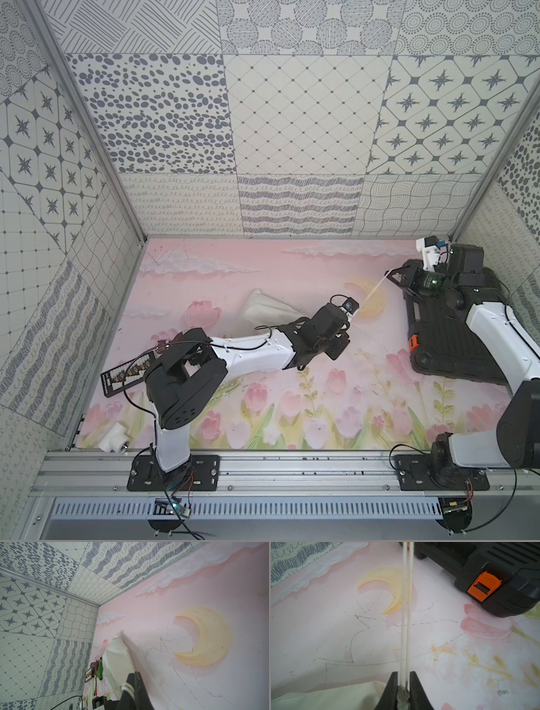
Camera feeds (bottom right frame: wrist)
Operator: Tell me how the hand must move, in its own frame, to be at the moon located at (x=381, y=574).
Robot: 64mm to the left / 83mm up / 241mm forward
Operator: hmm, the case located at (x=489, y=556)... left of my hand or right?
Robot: right
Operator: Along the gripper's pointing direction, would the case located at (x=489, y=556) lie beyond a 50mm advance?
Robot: yes
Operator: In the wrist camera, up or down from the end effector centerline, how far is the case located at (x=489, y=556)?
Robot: 112mm up
